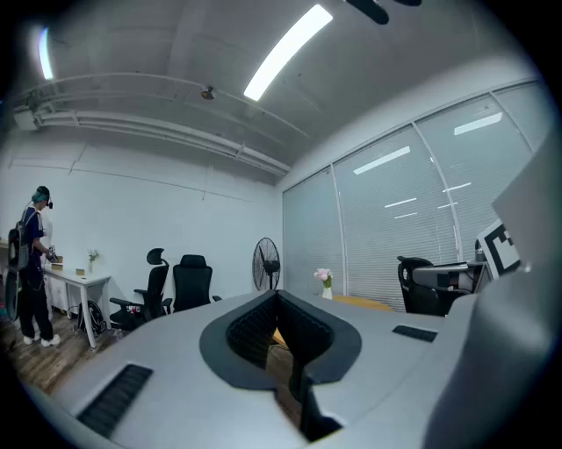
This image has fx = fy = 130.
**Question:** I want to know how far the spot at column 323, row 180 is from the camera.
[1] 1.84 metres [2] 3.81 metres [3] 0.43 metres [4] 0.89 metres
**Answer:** [1] 1.84 metres

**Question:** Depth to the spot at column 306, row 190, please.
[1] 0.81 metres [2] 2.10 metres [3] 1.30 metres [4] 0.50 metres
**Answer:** [2] 2.10 metres

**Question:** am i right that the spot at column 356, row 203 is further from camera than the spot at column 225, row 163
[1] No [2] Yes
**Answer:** [1] No

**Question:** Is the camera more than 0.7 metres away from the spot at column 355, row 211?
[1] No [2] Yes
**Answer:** [2] Yes

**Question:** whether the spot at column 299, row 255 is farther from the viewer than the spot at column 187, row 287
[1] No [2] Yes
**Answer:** [2] Yes

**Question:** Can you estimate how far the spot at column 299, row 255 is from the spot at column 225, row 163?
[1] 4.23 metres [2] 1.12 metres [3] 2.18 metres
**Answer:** [3] 2.18 metres

